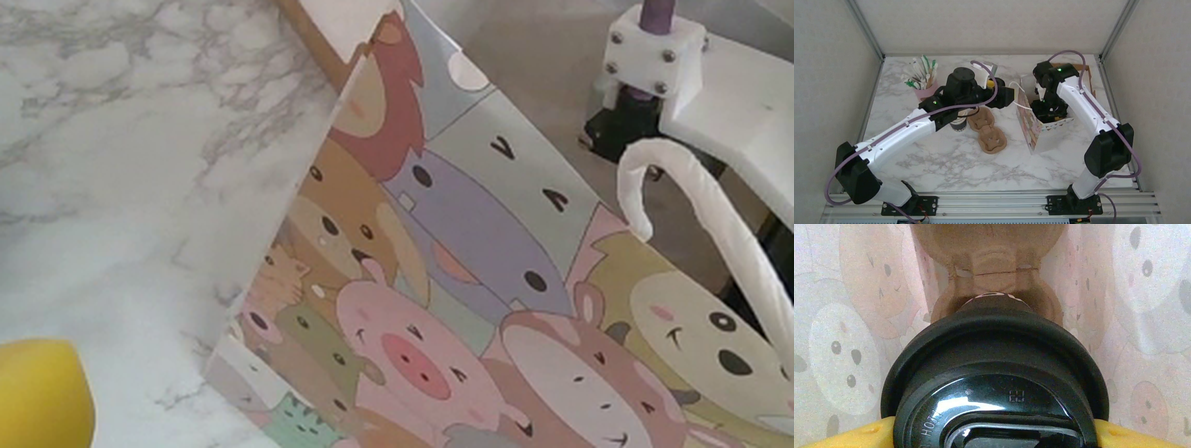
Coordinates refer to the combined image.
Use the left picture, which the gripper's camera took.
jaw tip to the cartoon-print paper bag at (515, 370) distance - 13.3 centimetres
